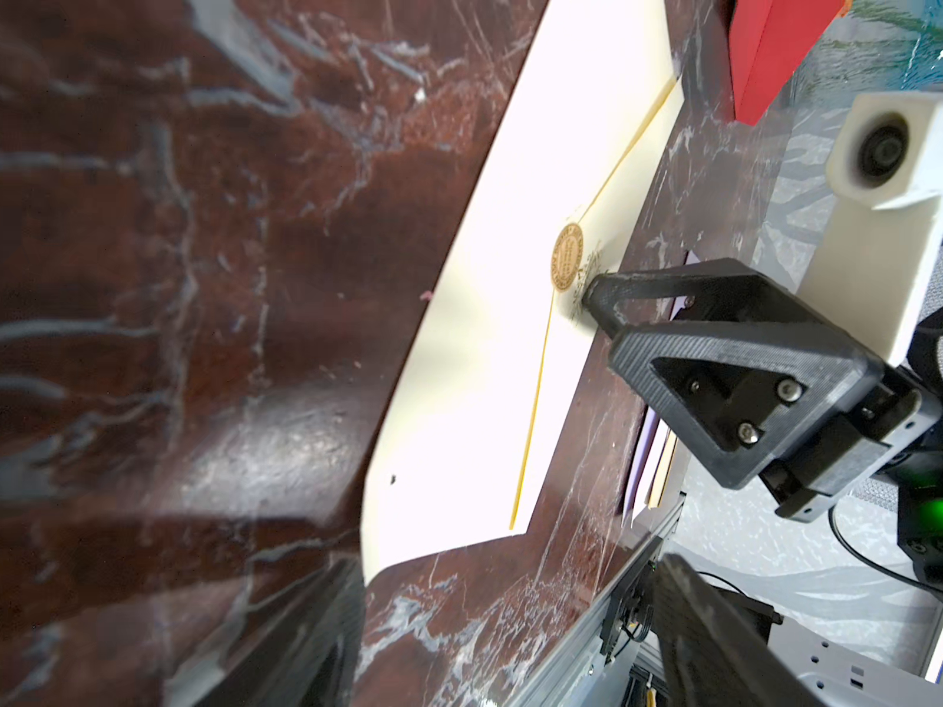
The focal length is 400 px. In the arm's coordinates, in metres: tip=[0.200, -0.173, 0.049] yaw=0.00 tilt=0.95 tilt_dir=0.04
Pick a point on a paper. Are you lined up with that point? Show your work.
Paper: pixel (455, 460)
Spot straight below the gripper: (403, 502)
Offset right in the picture ≈ 0.022 m
Offset up in the picture ≈ 0.001 m
Picture right, in the arm's axes = (cos(yaw), sin(yaw)) = (cos(0.00), sin(0.00)) = (1.000, 0.000)
Picture up, in the arm's axes = (-sin(yaw), cos(yaw)) = (0.000, 1.000)
Move = offset right × picture right + offset up × picture up = 0.022 × (1.000, 0.000) + 0.001 × (0.000, 1.000) = (0.022, 0.001) m
Target = tip + move = (0.200, -0.173) + (0.022, 0.001) = (0.222, -0.172) m
Length of the move = √(0.022² + 0.001²) = 0.022 m
Lined up (within 0.02 m)? 0.022 ≥ 0.02, so no
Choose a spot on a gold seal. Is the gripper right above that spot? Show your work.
Gold seal: pixel (569, 244)
Spot straight below the gripper: (403, 502)
Offset right in the picture ≈ 0.088 m
Offset up in the picture ≈ 0.057 m
Picture right, in the arm's axes = (cos(yaw), sin(yaw)) = (cos(0.00), sin(0.00)) = (1.000, 0.000)
Picture up, in the arm's axes = (-sin(yaw), cos(yaw)) = (0.000, 1.000)
Move = offset right × picture right + offset up × picture up = 0.088 × (1.000, 0.000) + 0.057 × (0.000, 1.000) = (0.088, 0.057) m
Target = tip + move = (0.200, -0.173) + (0.088, 0.057) = (0.288, -0.116) m
Length of the move = √(0.088² + 0.057²) = 0.105 m
Lined up (within 0.02 m)? 0.105 ≥ 0.02, so no
